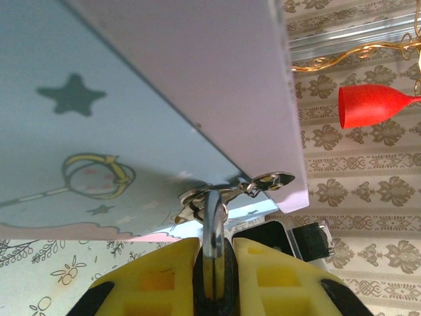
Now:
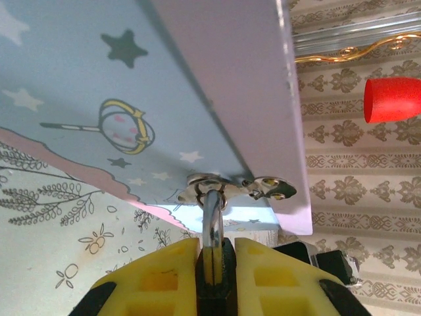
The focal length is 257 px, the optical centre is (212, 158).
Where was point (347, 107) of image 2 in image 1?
[325, 112]
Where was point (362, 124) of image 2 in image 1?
[339, 128]
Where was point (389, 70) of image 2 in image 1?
[362, 75]
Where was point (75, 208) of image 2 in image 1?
[46, 245]
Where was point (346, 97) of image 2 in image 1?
[324, 103]
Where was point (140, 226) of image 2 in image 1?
[113, 252]
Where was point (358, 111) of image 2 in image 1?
[336, 116]
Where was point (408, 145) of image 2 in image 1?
[384, 147]
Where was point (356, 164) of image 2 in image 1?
[337, 167]
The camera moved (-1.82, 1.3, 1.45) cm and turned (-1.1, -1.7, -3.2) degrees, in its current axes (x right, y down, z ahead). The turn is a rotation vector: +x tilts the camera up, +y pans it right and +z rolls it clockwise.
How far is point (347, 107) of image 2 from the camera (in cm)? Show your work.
Match in image 1: (325, 112)
Lens distortion: small
Without the rotation = (325, 112) rotated by (1.1, 1.7, 3.2) degrees = (337, 113)
Shift in x = 337 - 347 = -10 px
Pixels from centre = 337 - 212 = 125 px
Depth = (focal length × move right - pixels from centre × move ahead) / shift = (257 × (-1.82) - 125 × 1.45) / (-10) = (-467.74 - 181.25) / (-10) = -648.99 / (-10) = 64.9 cm
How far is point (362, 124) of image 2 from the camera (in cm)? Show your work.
Match in image 1: (339, 128)
Lens distortion: small
Without the rotation = (339, 128) rotated by (1.1, 1.7, 3.2) degrees = (351, 130)
Shift in x = 351 - 362 = -11 px
Pixels from centre = 351 - 212 = 139 px
Depth = (focal length × move right - pixels from centre × move ahead) / shift = (257 × (-1.82) - 139 × 1.45) / (-11) = (-467.74 - 201.55) / (-11) = -669.29 / (-11) = 60.8 cm
